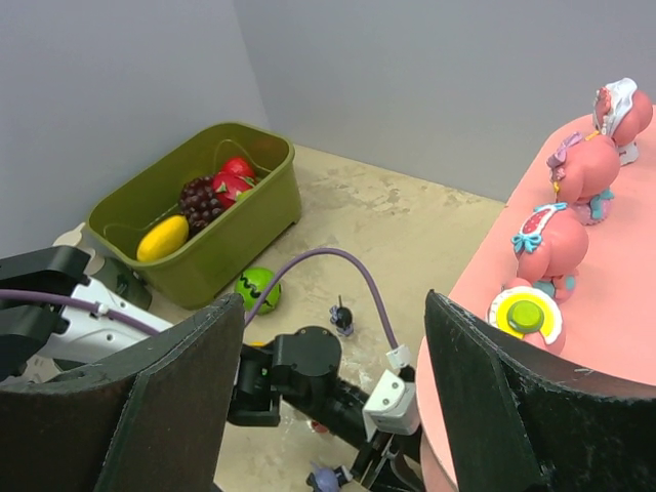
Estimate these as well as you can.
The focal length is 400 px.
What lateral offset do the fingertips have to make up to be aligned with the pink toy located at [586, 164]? About 16.6 centimetres right, I think.
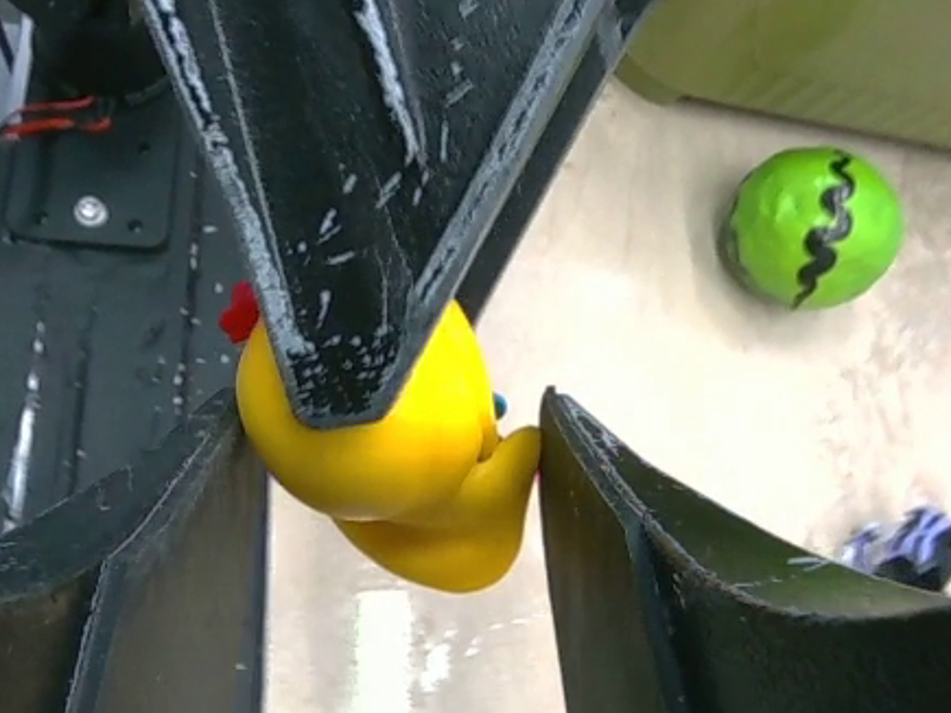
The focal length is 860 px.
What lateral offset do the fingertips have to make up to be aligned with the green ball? About 19.4 centimetres right, I think.
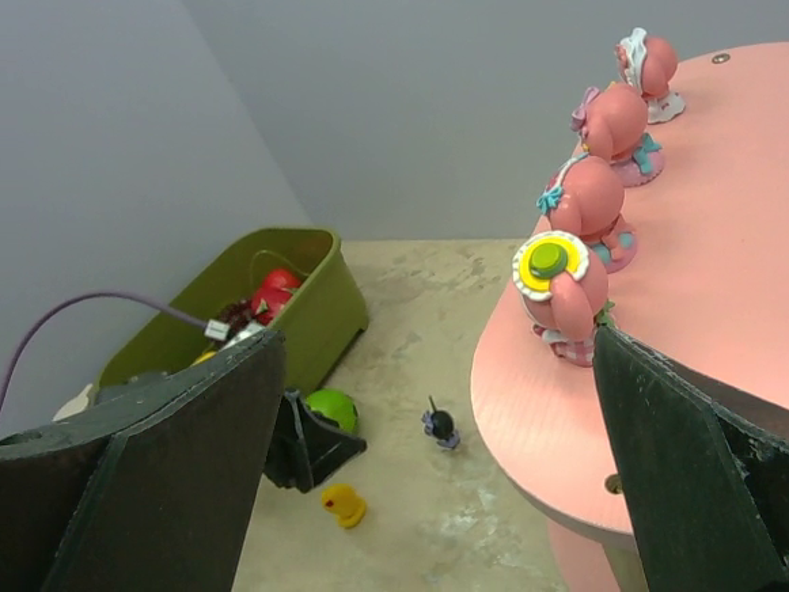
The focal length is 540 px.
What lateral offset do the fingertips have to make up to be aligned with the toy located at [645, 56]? About 13.4 centimetres right, I think.
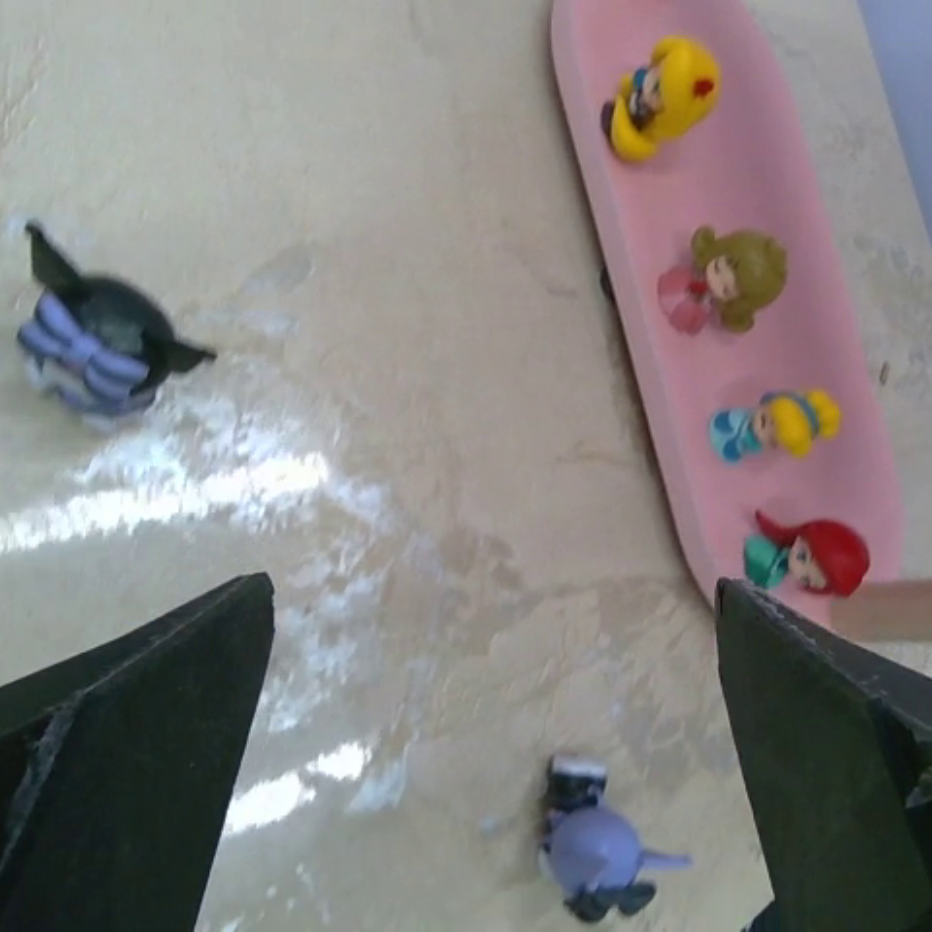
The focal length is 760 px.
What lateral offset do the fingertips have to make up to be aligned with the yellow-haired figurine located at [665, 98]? About 6.6 centimetres right, I think.
